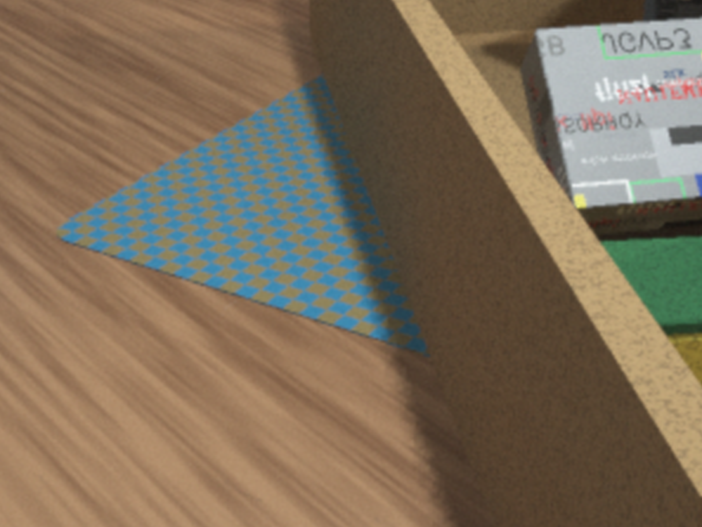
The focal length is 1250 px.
Would you say the surface at (x=577, y=17) lies more than 20 inches from where the camera is?
Yes
Could you estimate how far the surface at (x=684, y=374) is from the camera?
10.1 inches
Depth reading at the surface at (x=618, y=126)?
21.1 inches
How far off is the surface at (x=431, y=457) from whoever took this picture?
16.9 inches
If I'm looking through this camera, how far away is the surface at (x=258, y=209)?
23.3 inches
the depth at the surface at (x=291, y=324)?
19.8 inches
Is it more than 40 inches from the camera to the surface at (x=625, y=232)?
No
